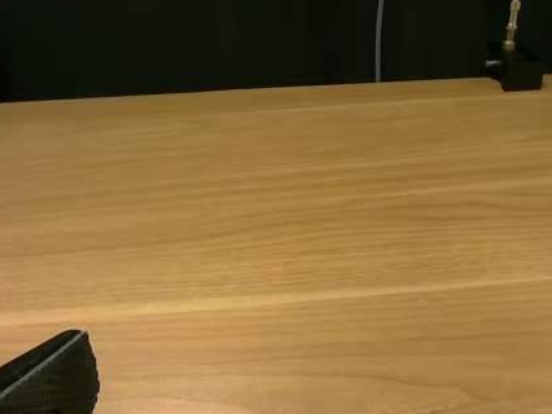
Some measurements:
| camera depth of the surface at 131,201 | 42.1 centimetres. |
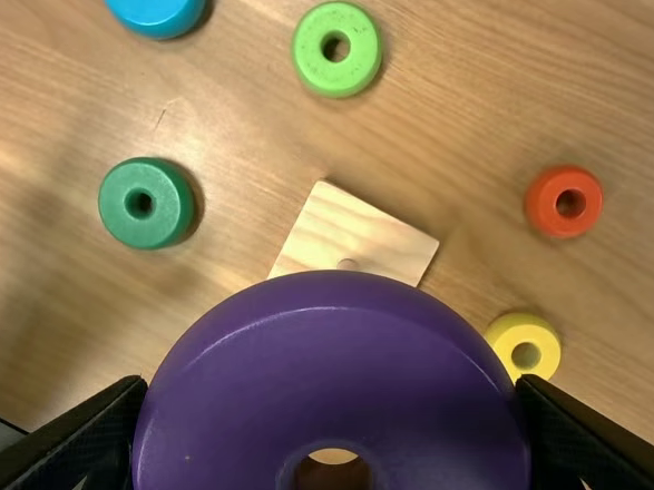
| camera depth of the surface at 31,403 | 31.6 centimetres. |
